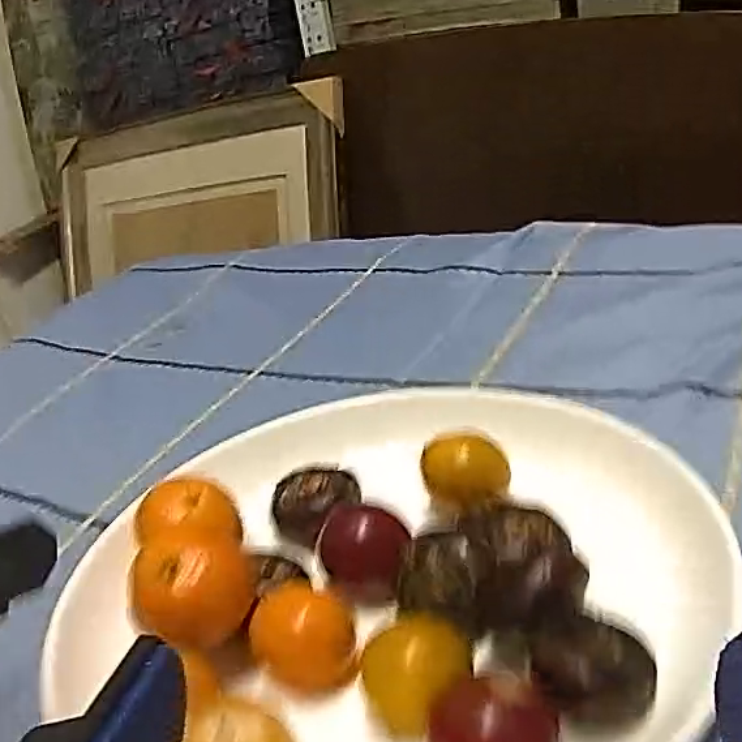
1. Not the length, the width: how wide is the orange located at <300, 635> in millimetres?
About 37 millimeters
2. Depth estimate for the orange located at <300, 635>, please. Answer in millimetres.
About 262 millimeters
